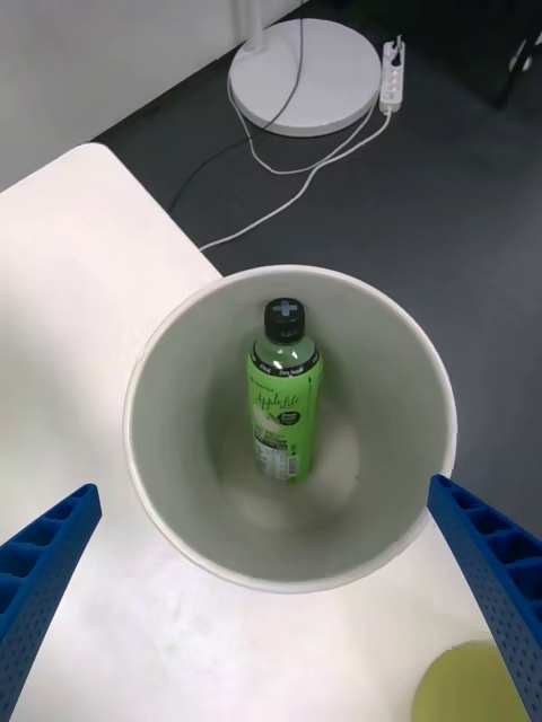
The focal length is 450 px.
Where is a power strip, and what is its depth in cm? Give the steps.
Pixel: (393, 71)
Endpoints: (382, 75), (403, 76)
Apparent size = √((403 - 382)² + (76 - 75)²) = 21 px
Physical size ≈ 7.9 cm
Distance from the camera = focal length · physical size / apparent size = 450 · 7.9 / 21 = 169.3 cm
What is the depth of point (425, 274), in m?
1.360
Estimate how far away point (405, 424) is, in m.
0.341
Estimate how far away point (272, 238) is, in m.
1.439
